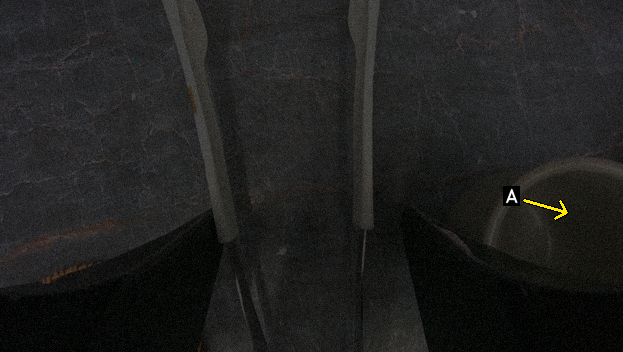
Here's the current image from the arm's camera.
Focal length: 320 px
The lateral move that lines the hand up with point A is 0.107 m right.
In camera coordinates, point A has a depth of 0.132 m.
